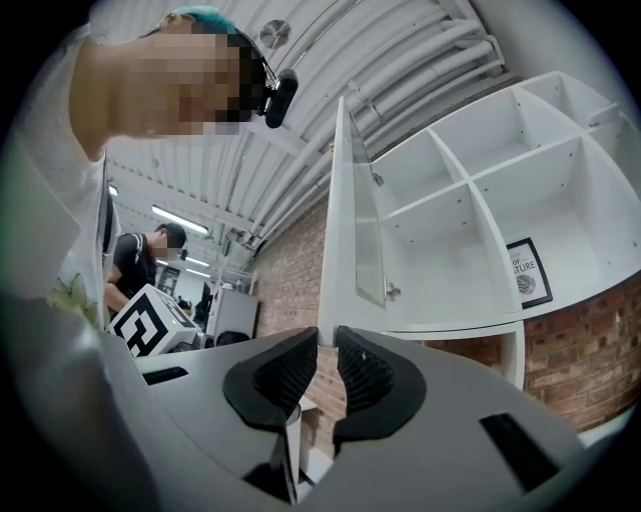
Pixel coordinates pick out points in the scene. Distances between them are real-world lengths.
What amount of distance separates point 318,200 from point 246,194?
1282 mm

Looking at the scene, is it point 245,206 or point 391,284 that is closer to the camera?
point 391,284

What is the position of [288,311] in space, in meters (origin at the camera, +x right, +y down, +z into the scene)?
(-0.347, 0.543, 1.341)

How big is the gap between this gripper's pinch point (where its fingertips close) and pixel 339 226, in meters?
0.088

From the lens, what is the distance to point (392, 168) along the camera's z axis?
0.556 m

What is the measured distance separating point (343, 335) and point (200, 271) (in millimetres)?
4482

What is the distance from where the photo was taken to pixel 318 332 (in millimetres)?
112

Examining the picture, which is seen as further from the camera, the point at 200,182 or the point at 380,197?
the point at 200,182

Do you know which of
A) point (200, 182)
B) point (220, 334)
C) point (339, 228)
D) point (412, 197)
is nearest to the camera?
point (339, 228)

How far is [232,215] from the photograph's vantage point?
257.3cm

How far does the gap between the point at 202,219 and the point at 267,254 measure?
1.745 meters

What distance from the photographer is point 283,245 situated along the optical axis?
2.024 m

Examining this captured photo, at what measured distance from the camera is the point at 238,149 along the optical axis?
1424 millimetres

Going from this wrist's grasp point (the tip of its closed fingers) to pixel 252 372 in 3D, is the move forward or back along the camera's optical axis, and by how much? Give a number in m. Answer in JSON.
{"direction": "back", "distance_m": 0.058}

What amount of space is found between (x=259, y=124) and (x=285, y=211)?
3.367 feet

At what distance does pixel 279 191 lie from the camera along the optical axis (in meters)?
1.523

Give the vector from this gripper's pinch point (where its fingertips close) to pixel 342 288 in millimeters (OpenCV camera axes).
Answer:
(21, -22, 23)

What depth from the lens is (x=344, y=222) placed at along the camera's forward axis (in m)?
0.148

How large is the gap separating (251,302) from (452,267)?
220.1cm

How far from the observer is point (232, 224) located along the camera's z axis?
255.5 cm

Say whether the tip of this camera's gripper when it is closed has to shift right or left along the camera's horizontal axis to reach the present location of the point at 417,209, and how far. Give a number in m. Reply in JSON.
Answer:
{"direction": "right", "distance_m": 0.265}

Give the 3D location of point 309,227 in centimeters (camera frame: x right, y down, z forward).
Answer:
(-17.0, -27.5, 157.6)

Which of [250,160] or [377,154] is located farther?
[250,160]

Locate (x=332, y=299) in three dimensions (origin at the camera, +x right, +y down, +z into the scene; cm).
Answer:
(0.5, 3.8, 12.1)

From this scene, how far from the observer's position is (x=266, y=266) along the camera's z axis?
2.357 m

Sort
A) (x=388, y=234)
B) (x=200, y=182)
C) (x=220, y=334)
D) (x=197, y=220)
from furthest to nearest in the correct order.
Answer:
(x=197, y=220), (x=200, y=182), (x=220, y=334), (x=388, y=234)

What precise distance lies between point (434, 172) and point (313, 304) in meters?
1.076
